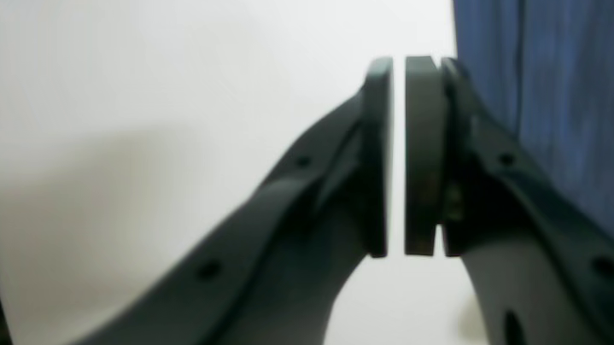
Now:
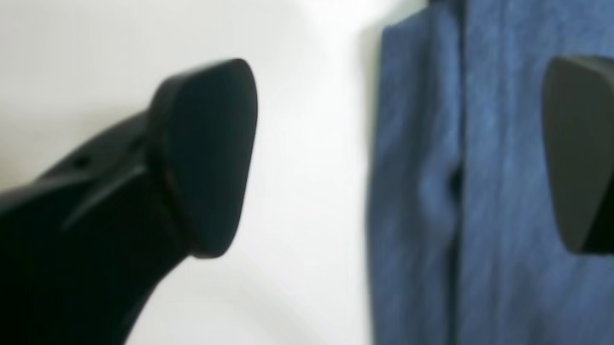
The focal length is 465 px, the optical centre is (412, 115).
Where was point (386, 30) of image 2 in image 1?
out of view
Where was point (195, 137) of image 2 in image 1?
on the gripper
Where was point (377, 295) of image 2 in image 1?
out of view
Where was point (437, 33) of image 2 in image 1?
out of view
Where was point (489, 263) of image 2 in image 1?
out of view
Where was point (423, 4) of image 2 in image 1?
out of view
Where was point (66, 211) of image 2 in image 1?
on the gripper
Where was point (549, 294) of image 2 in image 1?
out of view
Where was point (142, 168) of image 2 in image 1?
on the gripper
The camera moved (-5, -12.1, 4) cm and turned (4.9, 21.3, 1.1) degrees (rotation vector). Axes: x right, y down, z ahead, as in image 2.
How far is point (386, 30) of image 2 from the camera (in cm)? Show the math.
Same point in image 1: out of view, so can't triangulate
Depth ~ 18.9 cm
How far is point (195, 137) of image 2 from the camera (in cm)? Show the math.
Same point in image 1: it moves with the camera, so can't triangulate
Depth ~ 8.2 cm
